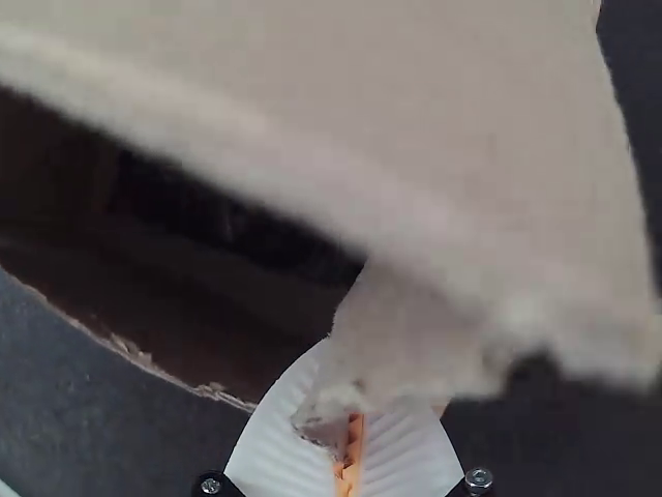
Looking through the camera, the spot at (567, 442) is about 20.9 cm away.
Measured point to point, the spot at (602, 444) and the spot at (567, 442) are 1.7 cm apart.
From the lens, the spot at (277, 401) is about 13.5 cm away.
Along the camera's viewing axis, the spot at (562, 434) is 20.9 cm out.
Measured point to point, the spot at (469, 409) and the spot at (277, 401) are 10.8 cm apart.
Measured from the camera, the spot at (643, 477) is 20.2 cm away.
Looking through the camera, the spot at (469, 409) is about 21.6 cm away.
